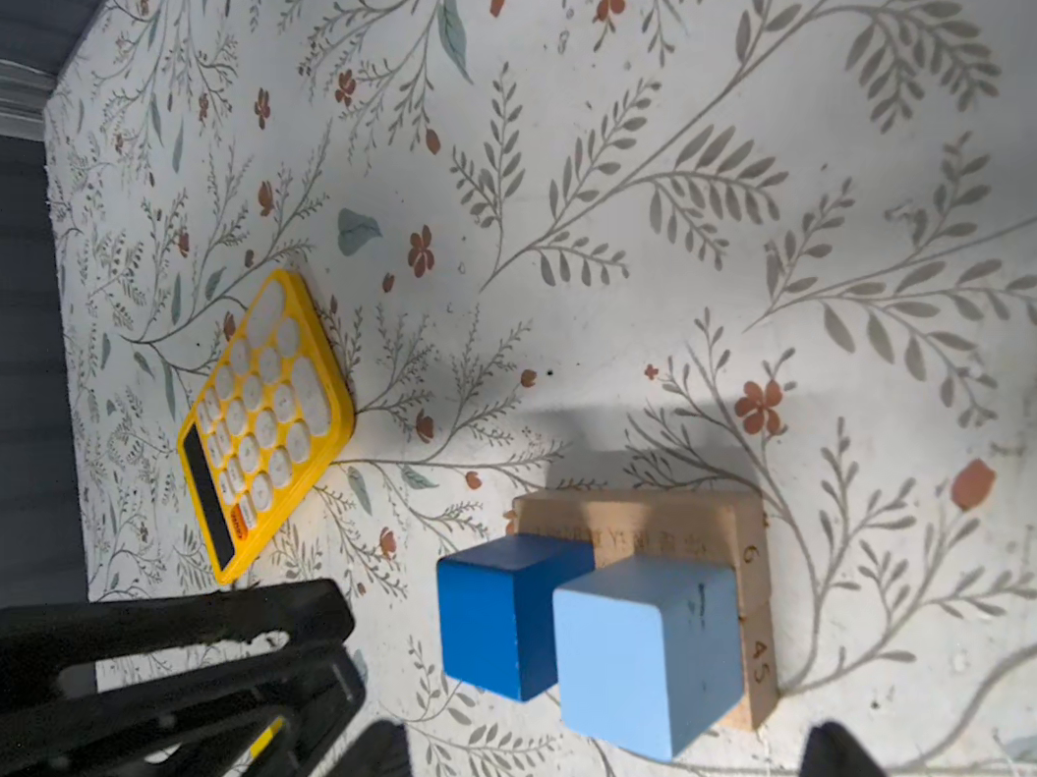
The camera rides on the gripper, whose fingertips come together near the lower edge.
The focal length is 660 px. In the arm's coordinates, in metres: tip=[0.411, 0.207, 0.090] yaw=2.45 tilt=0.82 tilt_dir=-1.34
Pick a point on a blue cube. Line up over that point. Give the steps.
Blue cube: at (650, 658)
Where the gripper would land: (815, 606)
Error right in the image ≈ -0.016 m
Error up in the image ≈ -0.003 m
Image right, in the arm's axes = (cos(yaw), sin(yaw)) = (cos(2.45), sin(2.45)) = (-0.770, 0.638)
Image up, in the arm's axes = (-sin(yaw), cos(yaw)) = (-0.638, -0.770)
Move = error right × image right + error up × image up = -0.016 × (-0.770, 0.638) + (-0.003) × (-0.638, -0.770) = (0.014, -0.008) m
New position = tip + move = (0.411, 0.207) + (0.014, -0.008) = (0.425, 0.199) m
Distance to move = √(0.014² + (-0.008)²) = 0.016 m
Lined up already (within 0.02 m)? 0.016 < 0.02, so yes
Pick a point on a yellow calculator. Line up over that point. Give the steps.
Yellow calculator: at (269, 421)
Where the gripper would land: (815, 606)
Error right in the image ≈ -0.246 m
Error up in the image ≈ 0.030 m
Image right, in the arm's axes = (cos(yaw), sin(yaw)) = (cos(2.45), sin(2.45)) = (-0.770, 0.638)
Image up, in the arm's axes = (-sin(yaw), cos(yaw)) = (-0.638, -0.770)
Move = error right × image right + error up × image up = -0.246 × (-0.770, 0.638) + 0.030 × (-0.638, -0.770) = (0.170, -0.180) m
New position = tip + move = (0.411, 0.207) + (0.170, -0.180) = (0.581, 0.027) m
Distance to move = √(0.170² + (-0.180)²) = 0.248 m
Lined up already (within 0.02 m)? 0.248 ≥ 0.02, so no
